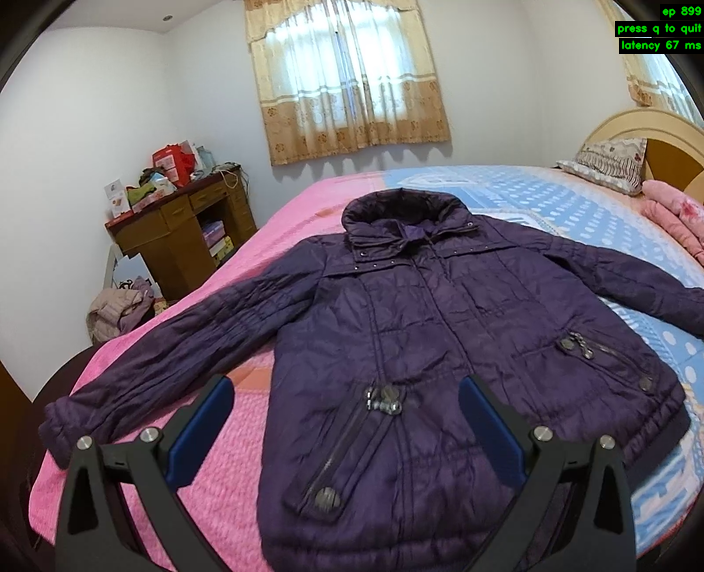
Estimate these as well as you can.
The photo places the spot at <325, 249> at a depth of 474 millimetres.
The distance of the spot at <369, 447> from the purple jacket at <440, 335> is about 147 millimetres.
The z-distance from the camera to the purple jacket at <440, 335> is 274 millimetres.
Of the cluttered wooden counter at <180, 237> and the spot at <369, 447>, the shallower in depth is the spot at <369, 447>.
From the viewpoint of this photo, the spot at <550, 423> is 151 millimetres away.
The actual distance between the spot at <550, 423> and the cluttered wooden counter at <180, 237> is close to 1808 millimetres.
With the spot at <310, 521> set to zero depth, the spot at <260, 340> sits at 189 millimetres.
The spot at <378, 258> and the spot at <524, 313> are 242 millimetres apart.
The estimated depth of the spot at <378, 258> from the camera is 431 millimetres.
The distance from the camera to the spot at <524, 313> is 268 millimetres.
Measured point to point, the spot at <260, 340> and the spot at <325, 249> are 219 millimetres apart.
